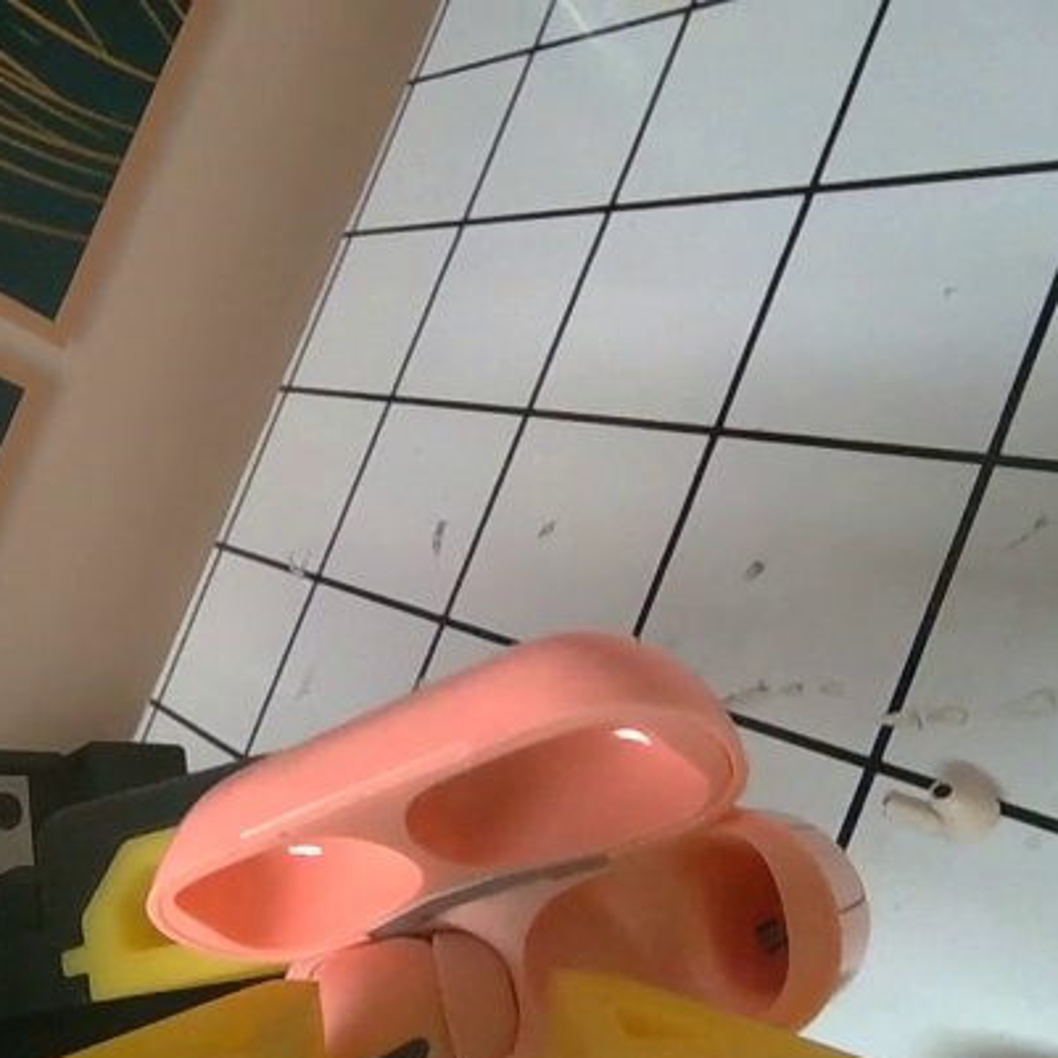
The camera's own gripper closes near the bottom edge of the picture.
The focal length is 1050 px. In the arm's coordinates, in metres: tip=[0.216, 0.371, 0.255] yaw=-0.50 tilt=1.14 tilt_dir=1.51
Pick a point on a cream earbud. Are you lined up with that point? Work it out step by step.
Cream earbud: at (964, 803)
Where the gripper would land if lowered straight down: (508, 1039)
Gap right in the image ≈ -0.011 m (measured parallel to the ground, though from here the point appears right of the landing spot)
Gap up in the image ≈ 0.081 m
Image right, in the arm's axes = (cos(yaw), sin(yaw)) = (cos(-0.50), sin(-0.50)) = (0.878, -0.479)
Image up, in the arm's axes = (-sin(yaw), cos(yaw)) = (0.479, 0.878)
Move = gap right · image right + gap up · image up = -0.011 · (0.878, -0.479) + 0.081 · (0.479, 0.878) = (0.029, 0.076) m
Target = tip + move = (0.216, 0.371) + (0.029, 0.076) = (0.245, 0.447) m
Length of the move = √(0.029² + 0.076²) = 0.081 m
Lined up (within 0.02 m)? 0.081 ≥ 0.02, so no
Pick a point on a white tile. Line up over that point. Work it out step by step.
White tile: at (806, 568)
Where the gripper would land if lowered straight down: (508, 1039)
Gap right in the image ≈ -0.040 m (measured parallel to the ground, though from here the point appears right of the landing spot)
Gap up in the image ≈ 0.172 m
Image right, in the arm's axes = (cos(yaw), sin(yaw)) = (cos(-0.50), sin(-0.50)) = (0.878, -0.479)
Image up, in the arm's axes = (-sin(yaw), cos(yaw)) = (0.479, 0.878)
Move = gap right · image right + gap up · image up = -0.040 · (0.878, -0.479) + 0.172 · (0.479, 0.878) = (0.047, 0.170) m
Target = tip + move = (0.216, 0.371) + (0.047, 0.170) = (0.263, 0.541) m
Length of the move = √(0.047² + 0.170²) = 0.176 m
Lined up before moving (within 0.02 m)? 0.176 ≥ 0.02, so no
